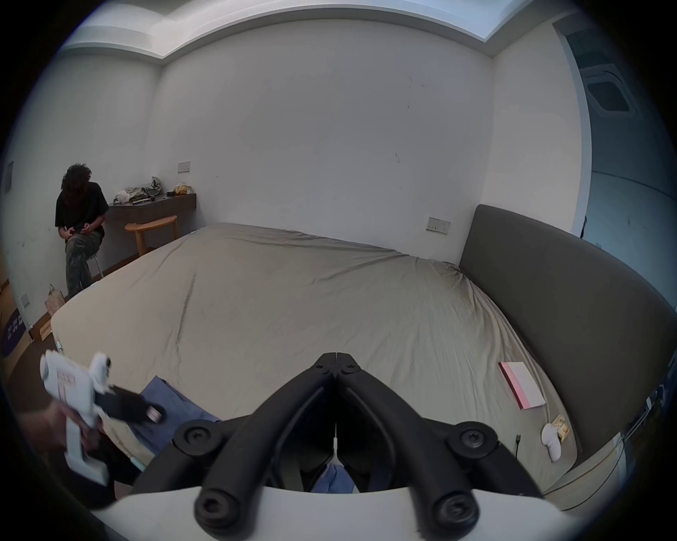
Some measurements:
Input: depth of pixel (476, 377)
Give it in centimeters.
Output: 46.0 centimetres
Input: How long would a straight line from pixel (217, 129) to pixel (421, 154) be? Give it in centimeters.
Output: 158.0 centimetres
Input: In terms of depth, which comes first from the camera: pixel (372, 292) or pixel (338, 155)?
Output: pixel (372, 292)
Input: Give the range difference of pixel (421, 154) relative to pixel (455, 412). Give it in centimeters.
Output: 75.9 centimetres
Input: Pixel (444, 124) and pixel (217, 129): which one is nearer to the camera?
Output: pixel (444, 124)
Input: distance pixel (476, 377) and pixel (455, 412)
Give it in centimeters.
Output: 16.7 centimetres
